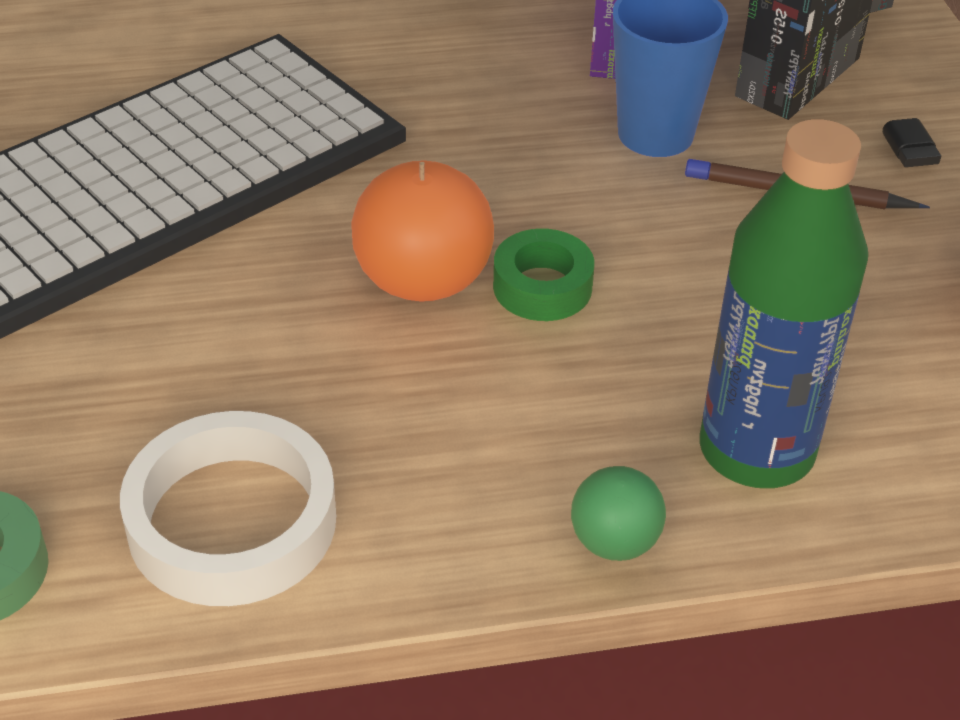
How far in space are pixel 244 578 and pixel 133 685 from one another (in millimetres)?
64

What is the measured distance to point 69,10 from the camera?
1.02 m

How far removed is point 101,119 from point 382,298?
21.9 cm

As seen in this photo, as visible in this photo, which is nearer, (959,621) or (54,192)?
(54,192)

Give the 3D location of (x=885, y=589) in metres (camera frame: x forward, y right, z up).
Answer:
(0.703, 0.187, -0.106)

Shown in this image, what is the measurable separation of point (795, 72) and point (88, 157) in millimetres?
421

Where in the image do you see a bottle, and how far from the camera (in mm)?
(786, 314), 651 mm

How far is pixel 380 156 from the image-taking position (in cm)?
90.9

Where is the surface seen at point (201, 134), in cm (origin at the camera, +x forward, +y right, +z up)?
(89.6, -16.4, 13.2)

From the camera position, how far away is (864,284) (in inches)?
32.90

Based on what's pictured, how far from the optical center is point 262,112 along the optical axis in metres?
0.91

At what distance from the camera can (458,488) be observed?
72.7 cm

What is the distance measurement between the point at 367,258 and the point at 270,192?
4.20 inches

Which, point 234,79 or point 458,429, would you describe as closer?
point 458,429

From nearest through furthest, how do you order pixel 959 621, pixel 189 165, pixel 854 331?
1. pixel 854 331
2. pixel 189 165
3. pixel 959 621

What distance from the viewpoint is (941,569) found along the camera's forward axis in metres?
0.70

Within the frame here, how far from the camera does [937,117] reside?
37.30 inches

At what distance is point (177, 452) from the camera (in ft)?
2.35
